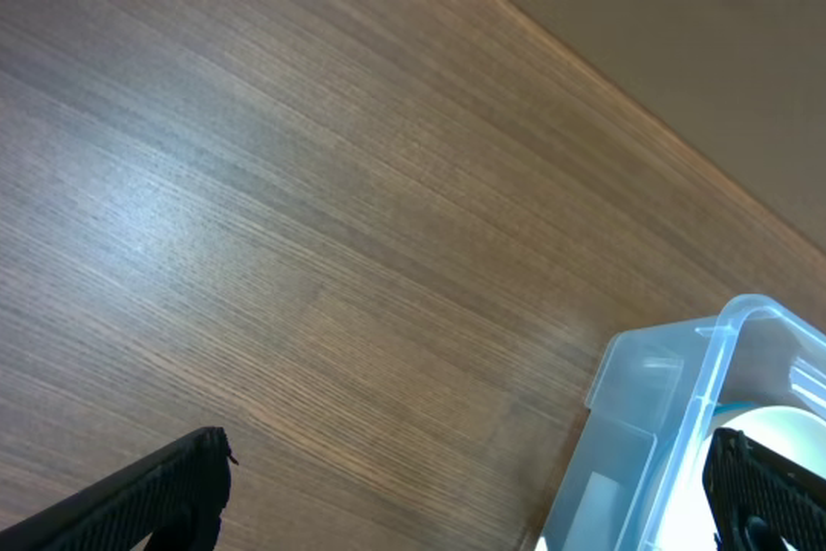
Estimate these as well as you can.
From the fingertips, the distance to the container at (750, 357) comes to 31.0 cm.
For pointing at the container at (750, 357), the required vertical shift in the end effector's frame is down.
